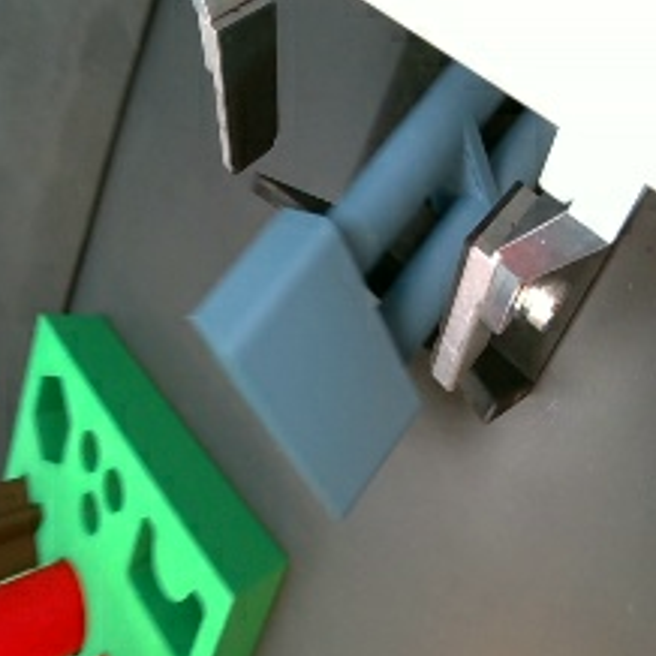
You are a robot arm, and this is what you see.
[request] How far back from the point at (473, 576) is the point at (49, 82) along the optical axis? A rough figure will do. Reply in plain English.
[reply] The point at (49, 82) sits deeper in the scene than the point at (473, 576), by 121 millimetres.
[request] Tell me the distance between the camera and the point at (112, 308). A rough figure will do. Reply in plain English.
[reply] The point at (112, 308) sits 380 millimetres from the camera.
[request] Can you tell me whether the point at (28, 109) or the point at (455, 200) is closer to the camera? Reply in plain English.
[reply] Looking at the point at (28, 109) and the point at (455, 200), what sits nearer the lens is the point at (455, 200).
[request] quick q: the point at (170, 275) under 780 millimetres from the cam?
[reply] Yes
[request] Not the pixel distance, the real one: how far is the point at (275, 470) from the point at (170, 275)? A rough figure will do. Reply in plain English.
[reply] A straight line from the point at (275, 470) to the point at (170, 275) would be 137 millimetres long.
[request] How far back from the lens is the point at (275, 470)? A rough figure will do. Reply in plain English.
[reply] The camera sees the point at (275, 470) at a depth of 291 millimetres.
